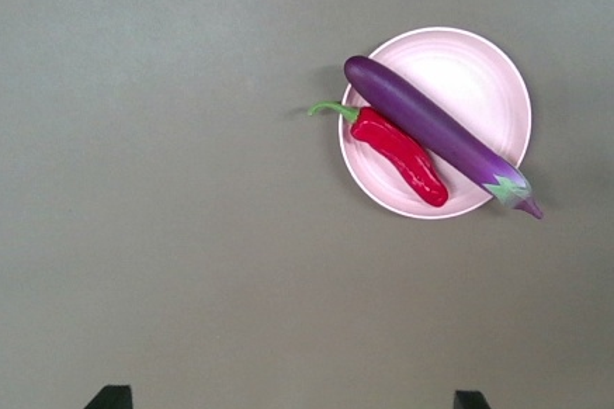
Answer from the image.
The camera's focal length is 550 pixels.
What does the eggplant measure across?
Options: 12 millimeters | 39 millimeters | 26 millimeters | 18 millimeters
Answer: 39 millimeters
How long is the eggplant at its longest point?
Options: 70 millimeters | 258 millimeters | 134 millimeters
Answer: 258 millimeters
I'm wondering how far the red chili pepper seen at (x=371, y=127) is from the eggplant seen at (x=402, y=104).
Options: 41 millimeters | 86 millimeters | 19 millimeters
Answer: 41 millimeters
